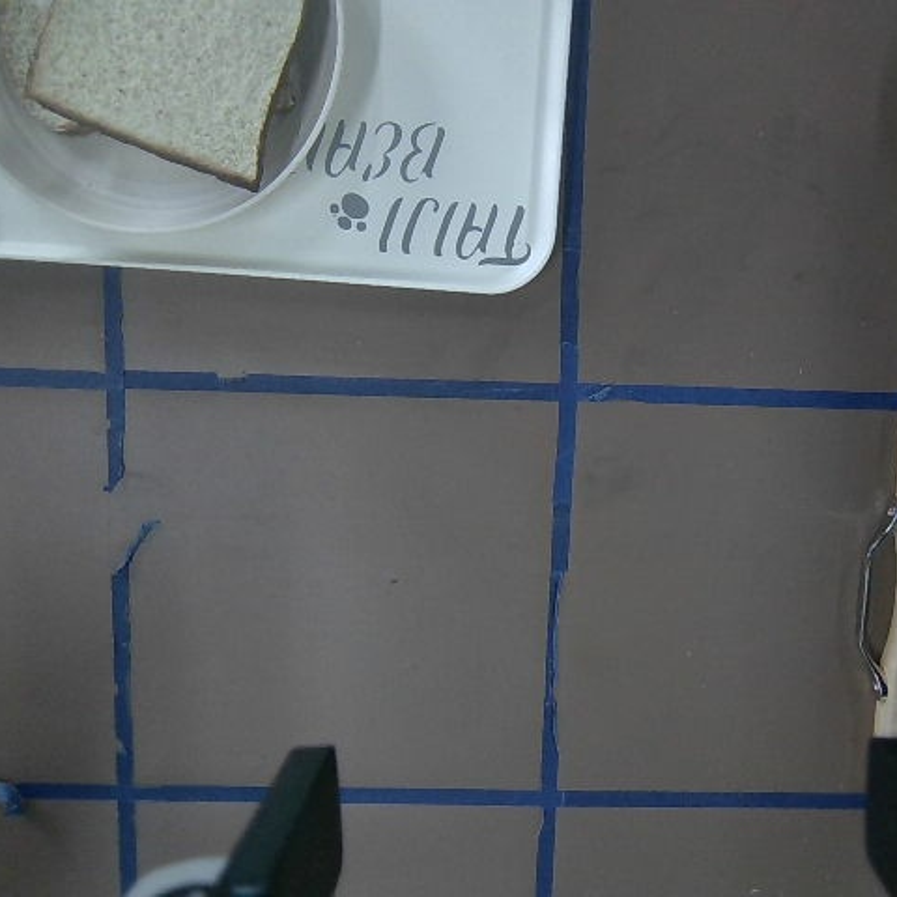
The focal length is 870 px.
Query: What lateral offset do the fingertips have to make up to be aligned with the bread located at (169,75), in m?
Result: 0.183 left
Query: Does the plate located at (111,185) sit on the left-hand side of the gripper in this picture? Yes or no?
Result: yes
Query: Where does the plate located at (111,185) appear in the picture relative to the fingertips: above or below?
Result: above
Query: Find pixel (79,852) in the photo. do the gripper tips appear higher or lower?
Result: higher
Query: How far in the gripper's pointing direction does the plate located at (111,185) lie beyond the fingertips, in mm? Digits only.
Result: 313
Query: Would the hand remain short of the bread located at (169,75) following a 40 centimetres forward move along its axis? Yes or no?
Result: no
